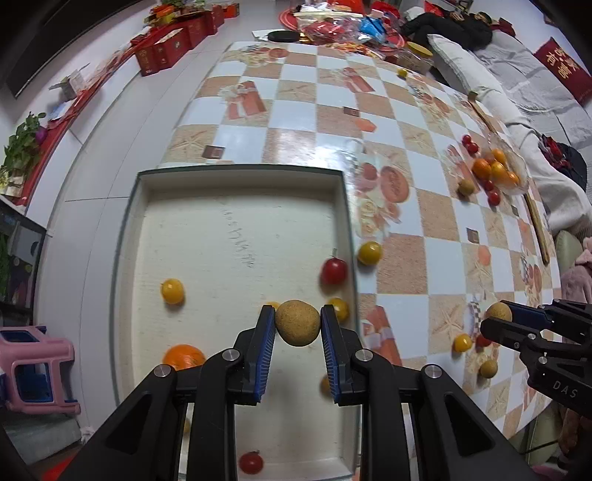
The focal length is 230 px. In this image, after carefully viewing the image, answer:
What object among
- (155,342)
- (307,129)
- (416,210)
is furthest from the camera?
(307,129)

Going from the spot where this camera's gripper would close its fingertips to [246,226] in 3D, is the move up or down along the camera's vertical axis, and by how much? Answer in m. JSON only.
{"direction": "up", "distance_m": 0.060}

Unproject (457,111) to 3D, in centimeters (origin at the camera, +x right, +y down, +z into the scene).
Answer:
(34.9, -30.9, 33.9)

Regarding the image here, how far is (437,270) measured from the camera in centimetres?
22.4

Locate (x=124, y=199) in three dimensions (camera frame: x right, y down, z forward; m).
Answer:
(-0.794, -0.243, 0.799)

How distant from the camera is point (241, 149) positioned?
0.807 feet

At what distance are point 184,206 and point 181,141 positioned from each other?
10.3cm

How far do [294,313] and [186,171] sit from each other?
171 millimetres

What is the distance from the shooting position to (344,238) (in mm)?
201

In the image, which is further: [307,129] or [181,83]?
[181,83]

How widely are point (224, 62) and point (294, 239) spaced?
38.2 cm

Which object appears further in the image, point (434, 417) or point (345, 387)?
point (345, 387)

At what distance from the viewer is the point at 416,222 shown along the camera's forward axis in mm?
239

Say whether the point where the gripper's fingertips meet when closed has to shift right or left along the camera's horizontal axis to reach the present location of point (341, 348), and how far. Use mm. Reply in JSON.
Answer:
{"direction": "right", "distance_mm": 17}

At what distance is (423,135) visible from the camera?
0.290 meters

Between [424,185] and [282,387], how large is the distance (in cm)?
28.4

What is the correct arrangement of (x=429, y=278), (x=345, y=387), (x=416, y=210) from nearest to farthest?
(x=345, y=387)
(x=429, y=278)
(x=416, y=210)

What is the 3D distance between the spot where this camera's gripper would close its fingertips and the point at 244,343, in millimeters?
47

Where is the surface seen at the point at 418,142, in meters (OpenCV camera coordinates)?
(0.181, -0.166, 0.282)

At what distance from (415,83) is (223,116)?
1.352 feet

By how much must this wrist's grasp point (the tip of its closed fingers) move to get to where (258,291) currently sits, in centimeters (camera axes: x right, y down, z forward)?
(-3.4, -0.1, 6.5)

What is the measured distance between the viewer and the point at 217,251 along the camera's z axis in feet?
0.658

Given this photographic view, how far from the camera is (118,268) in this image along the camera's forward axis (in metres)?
0.157

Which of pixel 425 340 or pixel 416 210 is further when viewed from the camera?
pixel 416 210

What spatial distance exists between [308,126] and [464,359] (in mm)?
352

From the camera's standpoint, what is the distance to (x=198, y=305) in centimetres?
18.5

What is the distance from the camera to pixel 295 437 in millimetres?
160
